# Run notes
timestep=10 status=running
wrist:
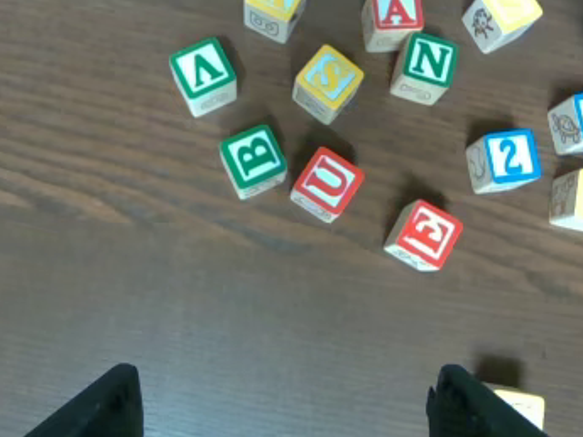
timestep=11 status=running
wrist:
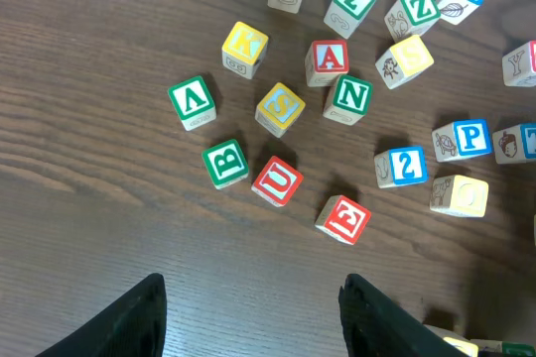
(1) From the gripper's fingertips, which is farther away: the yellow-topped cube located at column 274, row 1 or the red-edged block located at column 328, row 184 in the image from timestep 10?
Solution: yellow-topped cube
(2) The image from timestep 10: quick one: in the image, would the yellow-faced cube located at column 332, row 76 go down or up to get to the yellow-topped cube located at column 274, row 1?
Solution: up
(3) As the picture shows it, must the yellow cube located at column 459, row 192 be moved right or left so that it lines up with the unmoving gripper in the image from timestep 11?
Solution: left
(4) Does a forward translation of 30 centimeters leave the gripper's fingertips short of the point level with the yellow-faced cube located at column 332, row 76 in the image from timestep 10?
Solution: No
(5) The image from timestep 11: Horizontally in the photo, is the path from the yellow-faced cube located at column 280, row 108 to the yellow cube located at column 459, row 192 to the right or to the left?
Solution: right
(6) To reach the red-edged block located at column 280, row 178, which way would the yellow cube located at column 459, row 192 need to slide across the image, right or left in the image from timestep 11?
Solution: left
